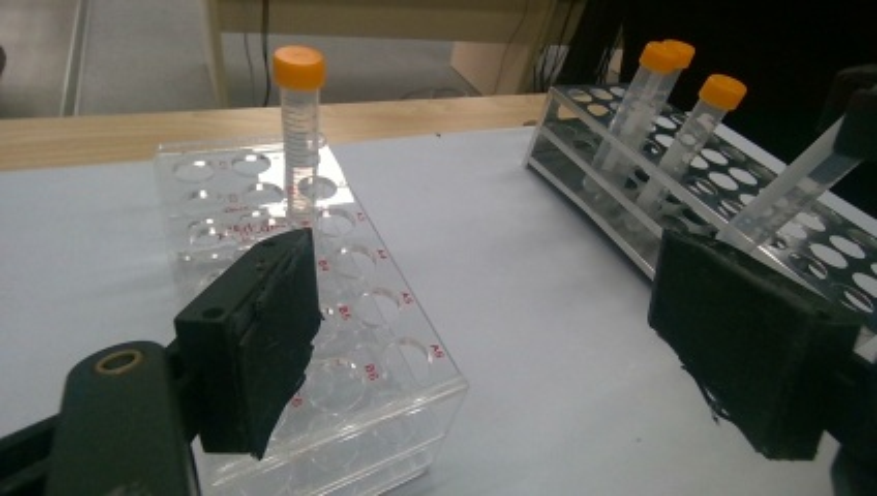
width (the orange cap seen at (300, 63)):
2 centimetres
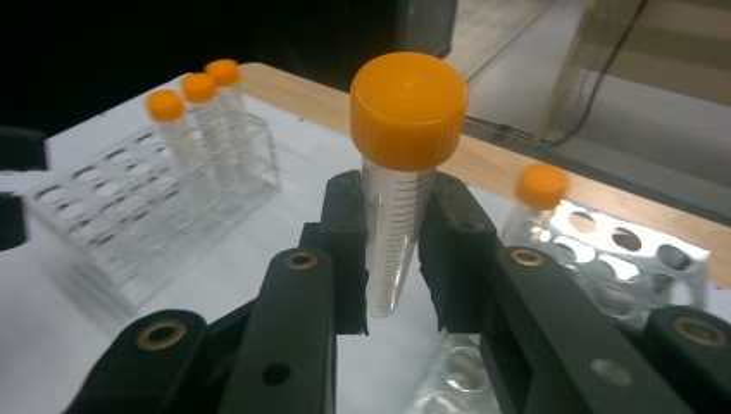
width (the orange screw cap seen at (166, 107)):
2 centimetres
